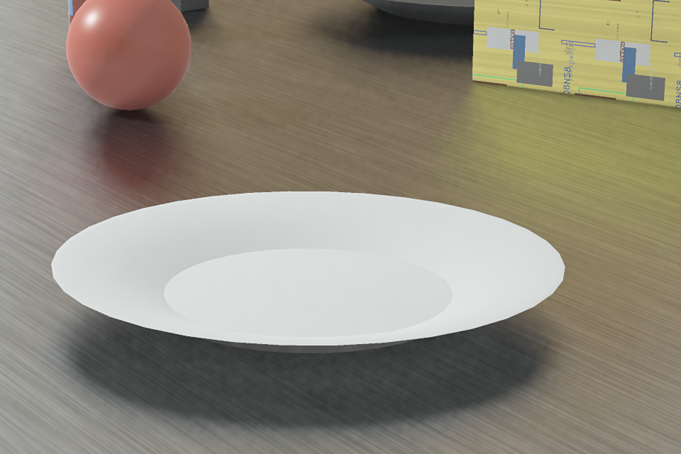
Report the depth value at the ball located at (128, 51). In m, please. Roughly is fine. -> 0.99
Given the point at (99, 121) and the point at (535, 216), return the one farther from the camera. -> point at (99, 121)
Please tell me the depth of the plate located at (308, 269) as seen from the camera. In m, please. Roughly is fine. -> 0.74
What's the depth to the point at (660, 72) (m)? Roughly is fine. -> 1.04
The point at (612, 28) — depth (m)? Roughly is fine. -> 1.05
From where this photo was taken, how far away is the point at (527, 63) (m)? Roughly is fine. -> 1.08
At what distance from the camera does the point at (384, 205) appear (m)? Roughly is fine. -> 0.79
